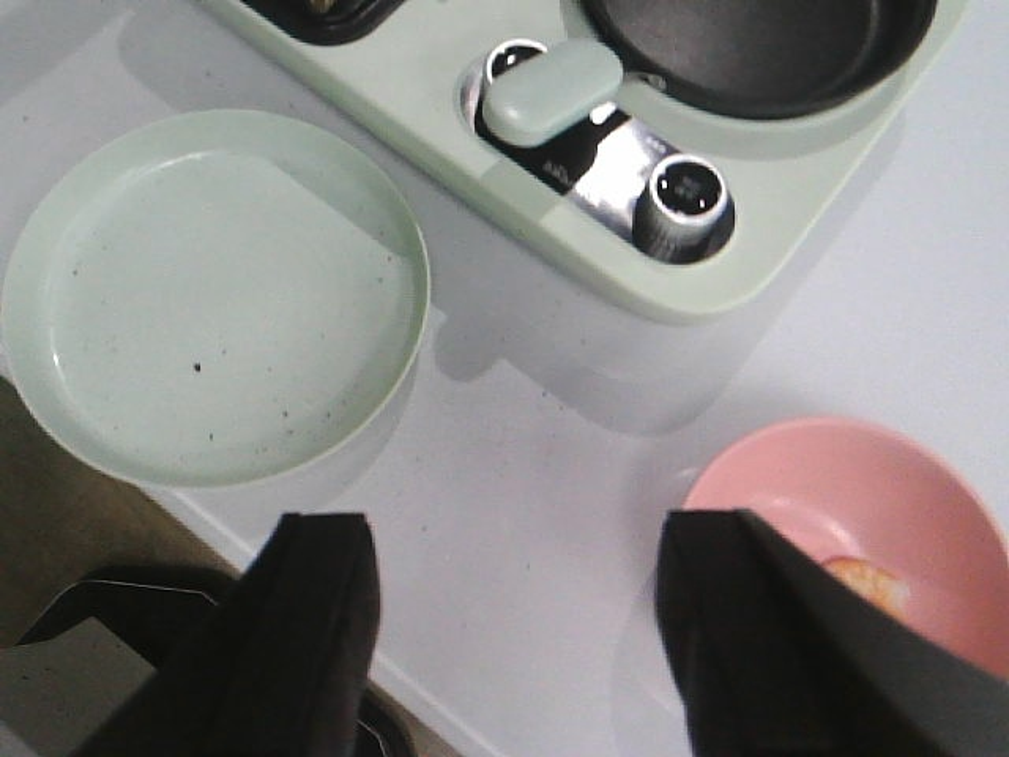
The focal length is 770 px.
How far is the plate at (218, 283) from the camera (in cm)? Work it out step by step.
Actual size ≈ 17.7 cm
Edges: (168, 119), (262, 477)
Size in pixels = √((262 - 168)² + (477 - 119)²) = 370 px
Depth = focal length · actual size / size in pixels = 770 · 17.7 / 370 = 36.8 cm
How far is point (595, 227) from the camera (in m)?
0.33
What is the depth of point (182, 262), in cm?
36.7
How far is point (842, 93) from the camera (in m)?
0.34
